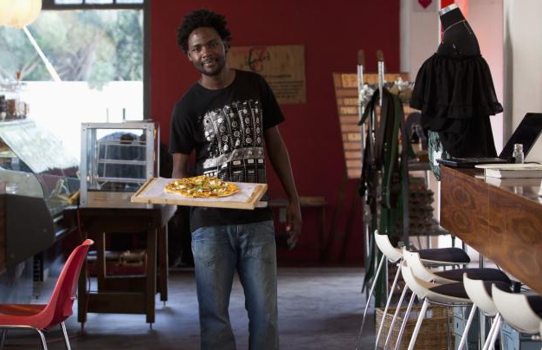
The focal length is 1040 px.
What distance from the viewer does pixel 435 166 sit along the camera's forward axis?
248 inches

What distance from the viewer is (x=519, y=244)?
3.59 metres

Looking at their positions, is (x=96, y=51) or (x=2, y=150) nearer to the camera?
(x=2, y=150)

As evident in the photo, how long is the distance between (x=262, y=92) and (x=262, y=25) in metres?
5.80

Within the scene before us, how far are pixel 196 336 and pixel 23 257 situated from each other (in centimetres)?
129

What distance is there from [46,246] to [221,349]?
246 cm

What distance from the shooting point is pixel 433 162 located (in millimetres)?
6413

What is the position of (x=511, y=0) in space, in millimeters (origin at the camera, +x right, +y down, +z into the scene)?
(1562, -1136, 6875)

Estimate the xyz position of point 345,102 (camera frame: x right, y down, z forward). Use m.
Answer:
(0.68, -0.66, 9.53)

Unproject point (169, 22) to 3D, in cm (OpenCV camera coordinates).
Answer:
(-105, -158, 1072)

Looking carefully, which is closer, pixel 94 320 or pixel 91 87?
pixel 94 320

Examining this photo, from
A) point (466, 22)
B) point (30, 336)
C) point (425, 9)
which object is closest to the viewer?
point (466, 22)

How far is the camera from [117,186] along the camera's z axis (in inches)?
291

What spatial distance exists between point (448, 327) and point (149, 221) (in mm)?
2827

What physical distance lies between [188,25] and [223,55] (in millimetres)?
221

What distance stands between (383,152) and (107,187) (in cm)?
197

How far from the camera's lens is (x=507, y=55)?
6941 mm

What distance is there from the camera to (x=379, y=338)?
555 centimetres

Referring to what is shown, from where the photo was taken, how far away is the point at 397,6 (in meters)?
10.8

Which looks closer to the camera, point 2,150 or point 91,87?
point 2,150

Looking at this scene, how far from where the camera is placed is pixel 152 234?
7.28m

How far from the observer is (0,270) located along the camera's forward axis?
646 cm

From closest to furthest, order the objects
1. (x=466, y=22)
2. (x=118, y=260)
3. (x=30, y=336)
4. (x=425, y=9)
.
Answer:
(x=466, y=22) → (x=30, y=336) → (x=118, y=260) → (x=425, y=9)
